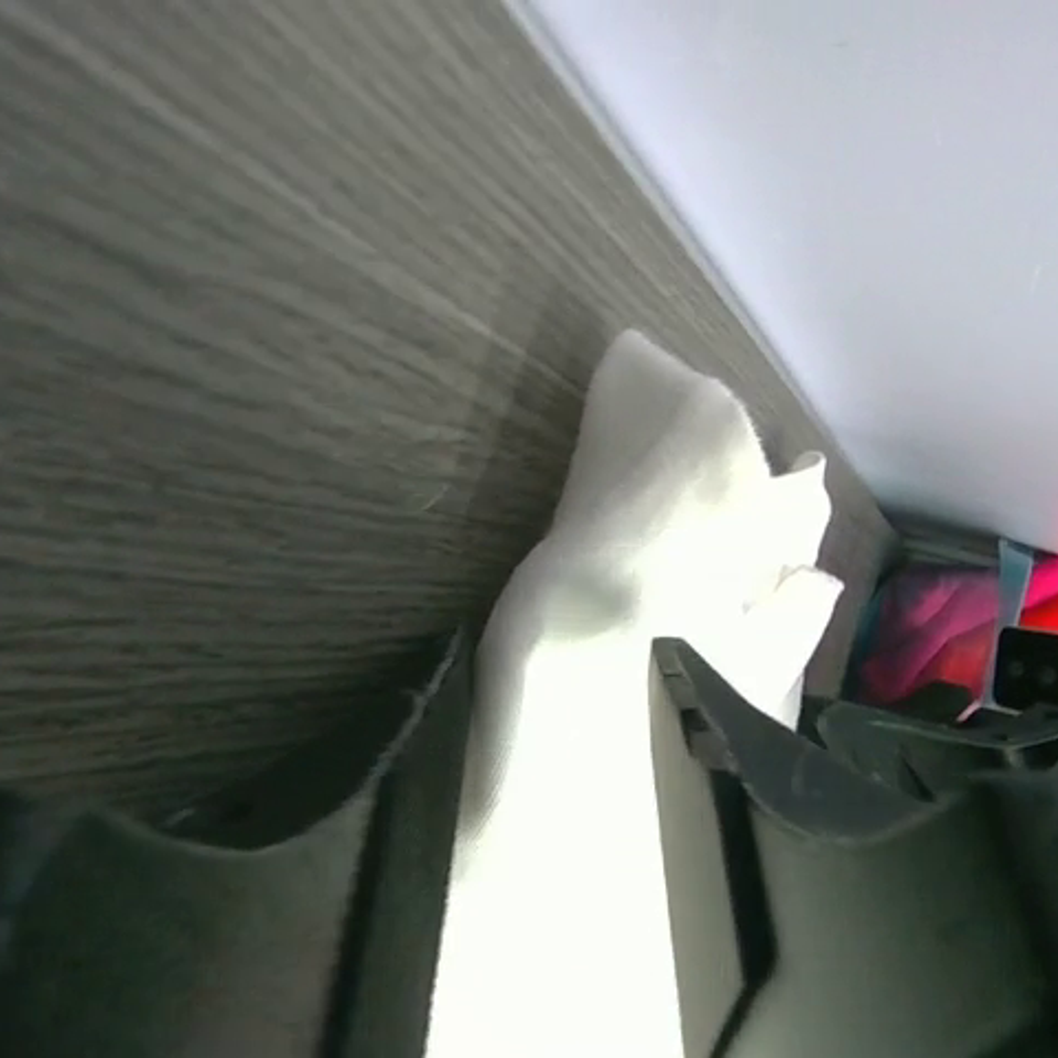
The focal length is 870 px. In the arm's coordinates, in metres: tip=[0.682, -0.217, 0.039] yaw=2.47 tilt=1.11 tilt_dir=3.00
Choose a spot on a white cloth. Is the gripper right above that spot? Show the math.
White cloth: at (675, 538)
Where the gripper would land: (562, 639)
Gap right in the picture: about 0.032 m
Gap up in the picture: about 0.009 m
Picture right, in the arm's axes = (cos(yaw), sin(yaw)) = (cos(2.47), sin(2.47)) = (-0.783, 0.622)
Picture up, in the arm's axes = (-sin(yaw), cos(yaw)) = (-0.622, -0.783)
Move = gap right * picture right + gap up * picture up = 0.032 * (-0.783, 0.622) + 0.009 * (-0.622, -0.783) = (-0.031, 0.013) m
New position = tip + move = (0.682, -0.217) + (-0.031, 0.013) = (0.651, -0.204) m
Length of the move = sqrt((-0.031)^2 + 0.013^2) = 0.034 m
Lined up (within 0.02 m)? 0.034 >= 0.02, so no
